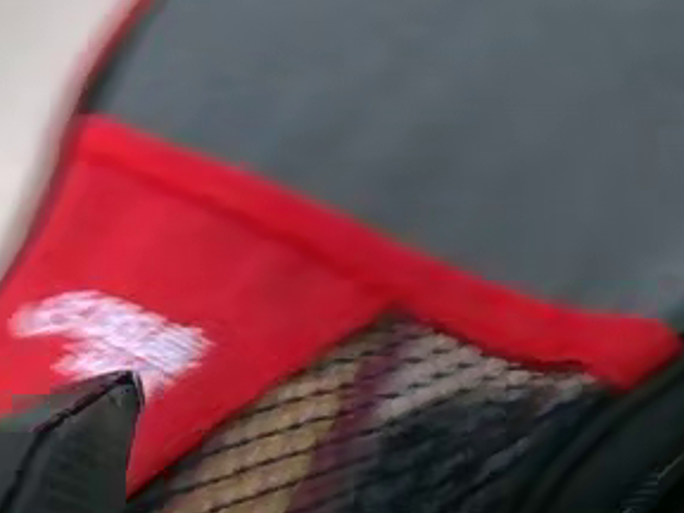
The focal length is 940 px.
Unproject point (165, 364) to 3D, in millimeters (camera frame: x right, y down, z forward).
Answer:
(-28, 17, 148)

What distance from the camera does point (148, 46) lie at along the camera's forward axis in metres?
0.22

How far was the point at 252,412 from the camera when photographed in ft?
0.46

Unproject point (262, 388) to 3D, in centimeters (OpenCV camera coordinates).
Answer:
(-1.2, 2.0, 14.1)

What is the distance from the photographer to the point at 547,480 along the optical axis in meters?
0.12

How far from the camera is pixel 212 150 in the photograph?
0.19 m

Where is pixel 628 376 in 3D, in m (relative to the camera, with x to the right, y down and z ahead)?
(0.040, 0.017, 0.131)

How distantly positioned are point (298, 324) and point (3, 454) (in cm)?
7.7

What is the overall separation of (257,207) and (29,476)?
99 mm

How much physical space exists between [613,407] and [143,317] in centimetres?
7.7

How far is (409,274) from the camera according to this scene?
0.502 ft

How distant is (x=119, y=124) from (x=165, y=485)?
0.311ft

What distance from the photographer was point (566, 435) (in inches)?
5.00

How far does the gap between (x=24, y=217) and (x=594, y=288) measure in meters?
0.12

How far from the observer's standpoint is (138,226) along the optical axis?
0.568ft

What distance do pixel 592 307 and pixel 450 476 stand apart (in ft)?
0.12

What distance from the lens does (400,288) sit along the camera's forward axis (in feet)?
0.50

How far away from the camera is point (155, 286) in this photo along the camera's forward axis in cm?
16.2
